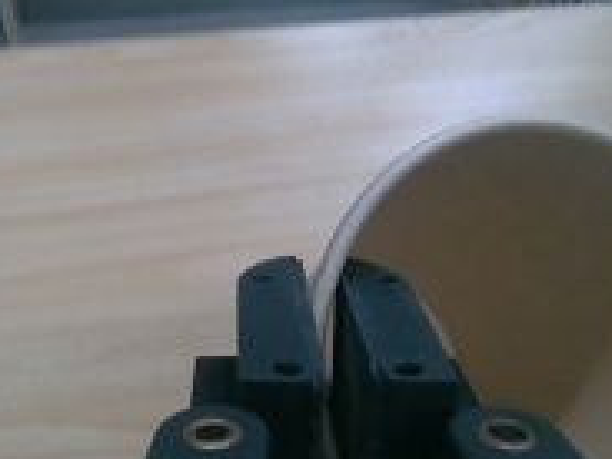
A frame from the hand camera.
Is pixel (148, 221) in excess of 20cm from the lens? yes
Find the distance between pixel (121, 227) and the camera. 29.7cm
What's the depth to pixel (118, 194)? 31.1cm
Which one's nearer, pixel (294, 214) or pixel (407, 11)? pixel (294, 214)
